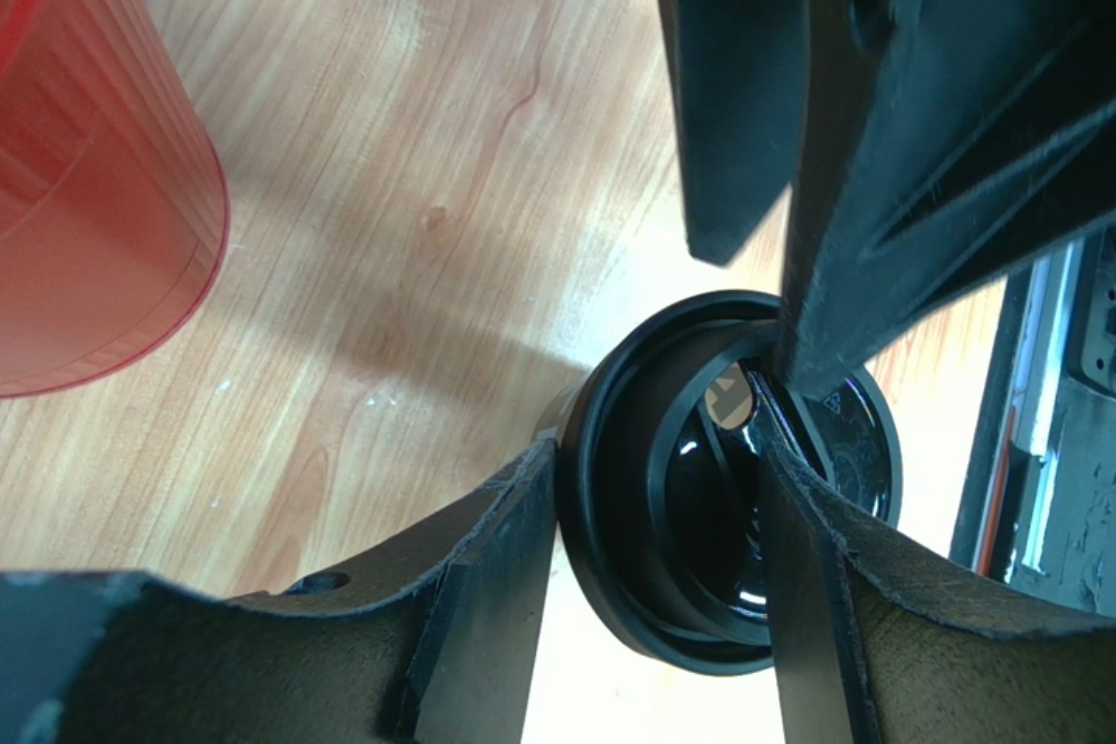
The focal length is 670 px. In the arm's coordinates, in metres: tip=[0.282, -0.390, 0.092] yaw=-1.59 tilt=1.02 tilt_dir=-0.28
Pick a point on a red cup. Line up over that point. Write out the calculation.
Red cup: at (109, 210)
Going straight down, the gripper lands at: (653, 460)
Gap right in the image ≈ -0.103 m
Gap up in the image ≈ 0.044 m
Image right, in the arm's axes = (cos(yaw), sin(yaw)) = (cos(-1.59), sin(-1.59)) = (-0.019, -1.000)
Image up, in the arm's axes = (-sin(yaw), cos(yaw)) = (1.000, -0.019)
Move = gap right · image right + gap up · image up = -0.103 · (-0.019, -1.000) + 0.044 · (1.000, -0.019) = (0.046, 0.102) m
Target = tip + move = (0.282, -0.390) + (0.046, 0.102) = (0.328, -0.288) m
Distance to move = √(0.046² + 0.102²) = 0.112 m
Lined up before moving (within 0.02 m)? 0.112 ≥ 0.02, so no
